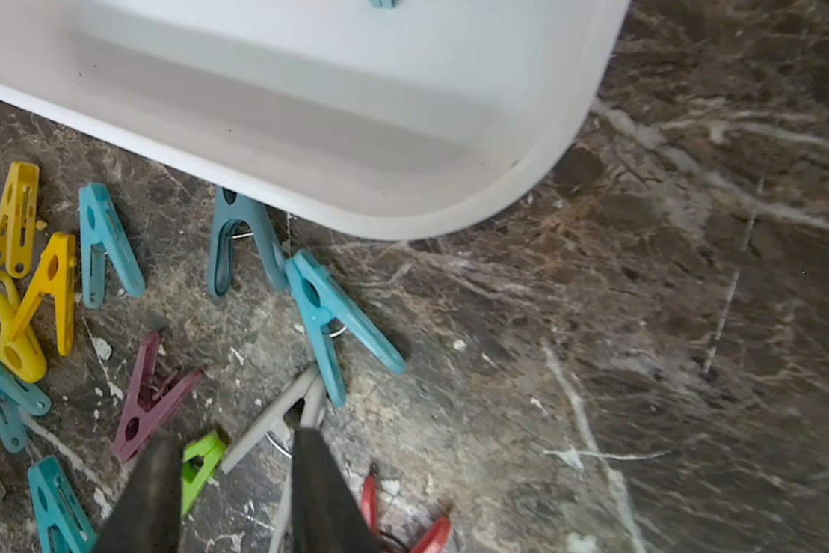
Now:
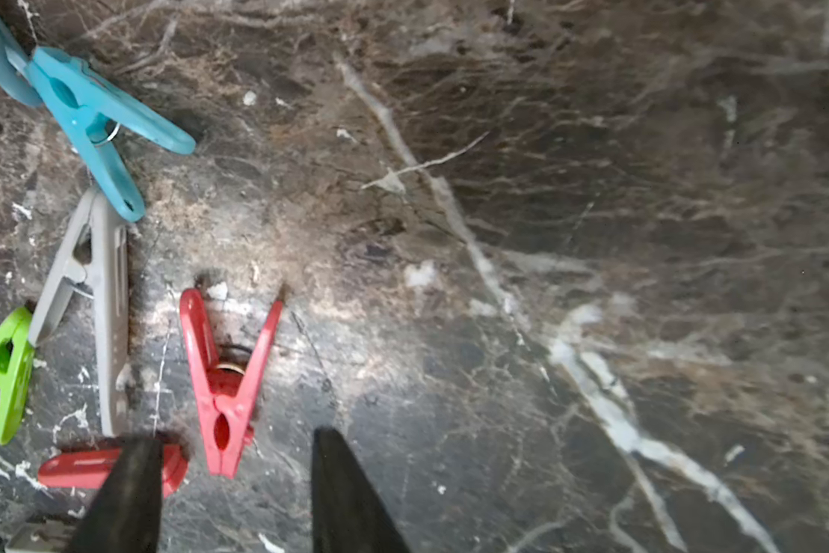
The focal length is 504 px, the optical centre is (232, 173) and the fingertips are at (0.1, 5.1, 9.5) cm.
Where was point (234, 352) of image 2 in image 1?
[392, 542]
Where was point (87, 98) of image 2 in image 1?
[329, 303]
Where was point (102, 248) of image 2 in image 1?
[309, 421]
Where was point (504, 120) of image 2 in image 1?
[686, 446]
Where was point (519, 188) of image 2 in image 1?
[690, 508]
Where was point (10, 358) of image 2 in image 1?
[198, 472]
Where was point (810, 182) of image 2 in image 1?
out of view
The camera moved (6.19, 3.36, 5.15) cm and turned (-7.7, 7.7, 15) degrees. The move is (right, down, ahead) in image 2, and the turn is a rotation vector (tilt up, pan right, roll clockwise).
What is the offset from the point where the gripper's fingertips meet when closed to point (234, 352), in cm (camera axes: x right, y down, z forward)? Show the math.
Same point in image 1: (392, 542)
Lens distortion: small
Without the rotation = (392, 542) rotated by (7.7, -7.7, -15) degrees = (382, 397)
Disparity in x = 382 - 234 = 148 px
Pixels from centre = 382 - 232 = 150 px
Depth = (focal length * move right - pixels from centre * move ahead) / disparity = (504 * 6.19 - 150 * 5.15) / 148 = (3119.76 - 772.5) / 148 = 2347.26 / 148 = 15.9 cm
Right of the camera ≈ 0.1 cm
Down from the camera ≈ 5.3 cm
Offset = (right, down, depth) - fingertips = (0.1, 5.3, 15.9) - (0.1, 5.1, 9.5) = (0.0, 0.2, 6.4) cm
Between the fingers? no
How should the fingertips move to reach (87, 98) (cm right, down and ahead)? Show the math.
Same point in image 1: (329, 303)
Lens distortion: small
Without the rotation = (329, 303) rotated by (7.7, -7.7, -15) degrees = (280, 212)
Disparity in x = 280 - 87 = 193 px
Pixels from centre = 280 - 232 = 48 px
Depth = (focal length * move right - pixels from centre * move ahead) / disparity = (504 * 6.19 - 48 * 5.15) / 193 = (3119.76 - 247.2) / 193 = 2872.56 / 193 = 14.9 cm
Right of the camera = (x - centre x) * depth / focal length = (87 - 232) * 14.9 / 504 = -4.3 cm
Down from the camera = (y - centre y) * depth / focal length = (98 - 173) * 14.9 / 504 = -2.2 cm
Offset = (right, down, depth) - fingertips = (-4.3, -2.2, 14.9) - (0.1, 5.1, 9.5) = (-4.4, -7.3, 5.4) cm
Between the fingers? no
